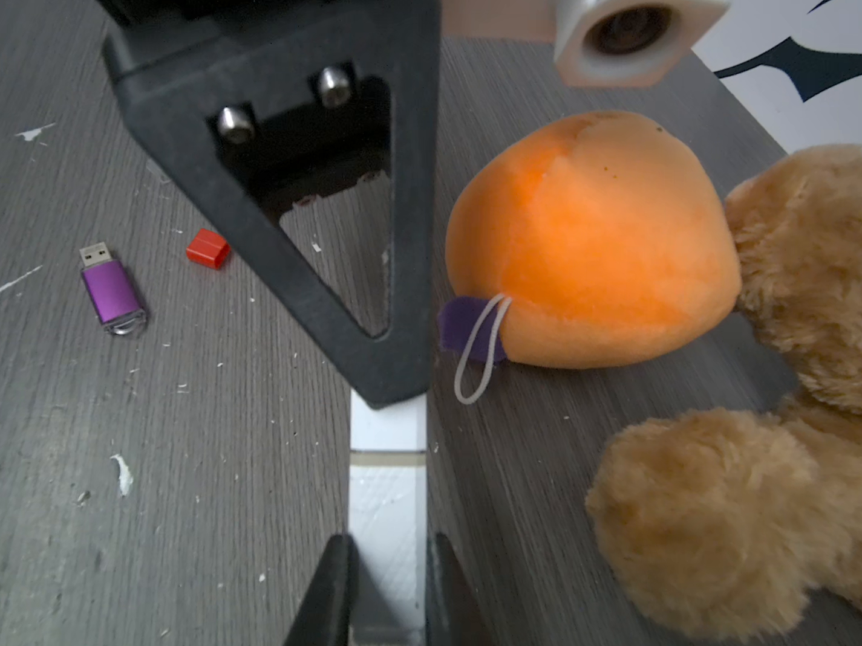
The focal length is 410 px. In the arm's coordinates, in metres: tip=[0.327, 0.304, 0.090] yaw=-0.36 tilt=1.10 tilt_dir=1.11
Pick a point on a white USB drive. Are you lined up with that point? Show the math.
White USB drive: pixel (386, 503)
Spot straight below the gripper: (394, 553)
Offset right in the picture ≈ -0.004 m
Offset up in the picture ≈ 0.007 m
Picture right, in the arm's axes = (cos(yaw), sin(yaw)) = (cos(-0.36), sin(-0.36)) = (0.936, -0.352)
Picture up, in the arm's axes = (-sin(yaw), cos(yaw)) = (0.352, 0.936)
Move = offset right * picture right + offset up * picture up = -0.004 * (0.936, -0.352) + 0.007 * (0.352, 0.936) = (-0.001, 0.008) m
New position = tip + move = (0.327, 0.304) + (-0.001, 0.008) = (0.326, 0.312) m
Length of the move = sqrt((-0.001)^2 + 0.008^2) = 0.008 m
Lined up (within 0.02 m)? 0.008 < 0.02, so yes
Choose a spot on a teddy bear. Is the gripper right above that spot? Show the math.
Teddy bear: pixel (806, 396)
Spot straight below the gripper: (394, 553)
Offset right in the picture ≈ 0.200 m
Offset up in the picture ≈ 0.071 m
Picture right, in the arm's axes = (cos(yaw), sin(yaw)) = (cos(-0.36), sin(-0.36)) = (0.936, -0.352)
Picture up, in the arm's axes = (-sin(yaw), cos(yaw)) = (0.352, 0.936)
Move = offset right * picture right + offset up * picture up = 0.200 * (0.936, -0.352) + 0.071 * (0.352, 0.936) = (0.212, -0.004) m
New position = tip + move = (0.327, 0.304) + (0.212, -0.004) = (0.539, 0.300) m
Length of the move = sqrt(0.212^2 + (-0.004)^2) = 0.212 m
Lined up (within 0.02 m)? 0.212 >= 0.02, so no
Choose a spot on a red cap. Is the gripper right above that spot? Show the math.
Red cap: pixel (207, 249)
Spot straight below the gripper: (394, 553)
Offset right in the picture ≈ -0.086 m
Offset up in the picture ≈ 0.135 m
Picture right, in the arm's axes = (cos(yaw), sin(yaw)) = (cos(-0.36), sin(-0.36)) = (0.936, -0.352)
Picture up, in the arm's axes = (-sin(yaw), cos(yaw)) = (0.352, 0.936)
Move = offset right * picture right + offset up * picture up = -0.086 * (0.936, -0.352) + 0.135 * (0.352, 0.936) = (-0.033, 0.157) m
New position = tip + move = (0.327, 0.304) + (-0.033, 0.157) = (0.294, 0.461) m
Length of the move = sqrt((-0.033)^2 + 0.157^2) = 0.160 m
Lined up (within 0.02 m)? 0.160 >= 0.02, so no
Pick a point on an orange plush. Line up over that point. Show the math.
Orange plush: pixel (587, 239)
Spot straight below the gripper: (394, 553)
Offset right in the picture ≈ 0.066 m
Offset up in the picture ≈ 0.092 m
Picture right, in the arm's axes = (cos(yaw), sin(yaw)) = (cos(-0.36), sin(-0.36)) = (0.936, -0.352)
Picture up, in the arm's axes = (-sin(yaw), cos(yaw)) = (0.352, 0.936)
Move = offset right * picture right + offset up * picture up = 0.066 * (0.936, -0.352) + 0.092 * (0.352, 0.936) = (0.094, 0.063) m
New position = tip + move = (0.327, 0.304) + (0.094, 0.063) = (0.421, 0.367) m
Length of the move = sqrt(0.094^2 + 0.063^2) = 0.113 m
Already lined up (within 0.02 m)? 0.113 >= 0.02, so no
